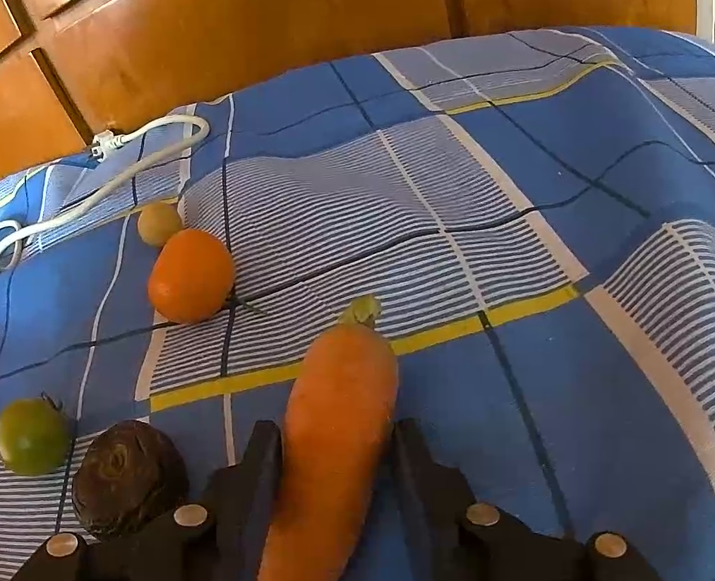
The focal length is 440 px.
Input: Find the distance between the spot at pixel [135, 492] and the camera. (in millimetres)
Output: Somewhere near 105 mm.
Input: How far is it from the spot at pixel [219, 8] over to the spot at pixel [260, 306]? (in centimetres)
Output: About 31 cm.
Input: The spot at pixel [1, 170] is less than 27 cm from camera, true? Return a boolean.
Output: False
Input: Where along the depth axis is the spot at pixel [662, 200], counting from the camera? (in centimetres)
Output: Maybe 14 cm.
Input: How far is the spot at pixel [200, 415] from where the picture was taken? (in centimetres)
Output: I'd say 14 cm.
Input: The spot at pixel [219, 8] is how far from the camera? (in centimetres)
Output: 32 cm.
